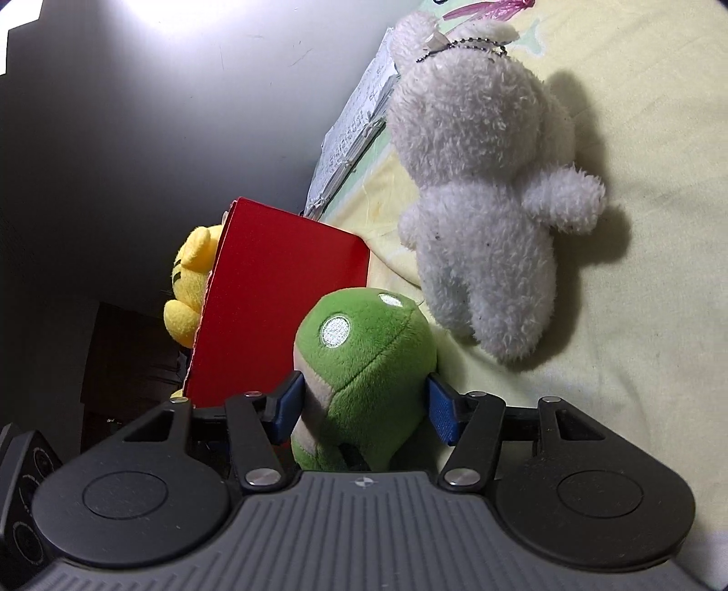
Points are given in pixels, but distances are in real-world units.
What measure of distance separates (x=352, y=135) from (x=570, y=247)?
36.5 cm

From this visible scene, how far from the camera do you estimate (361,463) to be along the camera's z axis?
0.381 feet

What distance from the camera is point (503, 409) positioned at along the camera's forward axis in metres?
0.086

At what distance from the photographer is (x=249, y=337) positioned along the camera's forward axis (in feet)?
0.768

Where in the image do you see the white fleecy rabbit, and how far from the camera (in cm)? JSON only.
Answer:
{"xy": [482, 191], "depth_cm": 10.8}

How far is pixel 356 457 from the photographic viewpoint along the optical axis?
11.7cm

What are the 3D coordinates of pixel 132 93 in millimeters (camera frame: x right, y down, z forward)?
(-514, -445, 509)

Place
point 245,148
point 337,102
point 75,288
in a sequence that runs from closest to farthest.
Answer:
1. point 337,102
2. point 245,148
3. point 75,288

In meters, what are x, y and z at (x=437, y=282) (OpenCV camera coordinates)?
(0.029, -0.006, 0.137)

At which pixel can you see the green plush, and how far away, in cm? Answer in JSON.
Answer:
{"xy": [364, 363], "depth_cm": 11.7}

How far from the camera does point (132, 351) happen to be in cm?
229.7

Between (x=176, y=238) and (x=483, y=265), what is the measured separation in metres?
1.298

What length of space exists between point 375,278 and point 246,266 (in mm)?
104

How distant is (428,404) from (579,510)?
0.087 m

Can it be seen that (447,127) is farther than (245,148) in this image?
No

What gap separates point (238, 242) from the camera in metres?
0.250

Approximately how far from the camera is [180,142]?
2.219ft

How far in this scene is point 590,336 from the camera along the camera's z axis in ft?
0.323

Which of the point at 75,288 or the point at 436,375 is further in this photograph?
the point at 75,288
